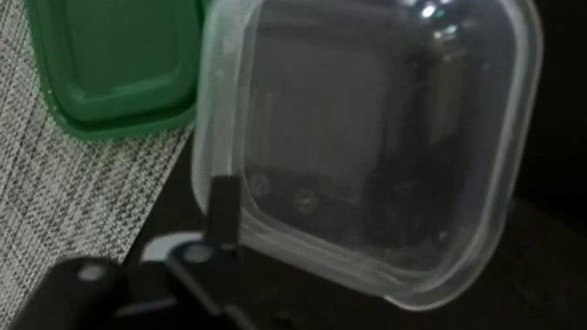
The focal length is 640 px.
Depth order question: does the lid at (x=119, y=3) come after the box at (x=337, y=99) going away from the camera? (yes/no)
Yes
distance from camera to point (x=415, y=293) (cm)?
15.6
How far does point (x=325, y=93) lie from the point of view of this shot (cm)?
15.8
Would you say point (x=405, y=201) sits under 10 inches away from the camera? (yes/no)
Yes
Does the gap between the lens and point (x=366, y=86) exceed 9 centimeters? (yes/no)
Yes
